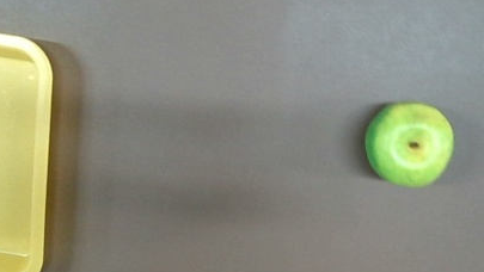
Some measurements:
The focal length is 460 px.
How wide does the hand have to open to take the green apple?
=> 75 mm
